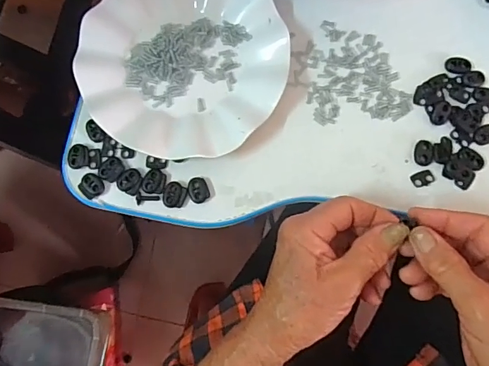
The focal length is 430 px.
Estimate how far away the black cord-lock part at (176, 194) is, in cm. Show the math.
Endpoints: (174, 181), (174, 208)
Real size ≈ 2.2 cm
Size in pixels = 208 − 181 = 27 px
Distance = focal length × real size / size in pixels = 430 × 2.2 / 27 = 35.0 cm
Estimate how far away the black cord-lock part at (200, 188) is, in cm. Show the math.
Endpoints: (199, 177), (199, 203)
Real size ≈ 2.2 cm
Size in pixels = 203 − 177 = 26 px
Distance = focal length × real size / size in pixels = 430 × 2.2 / 26 = 36.4 cm
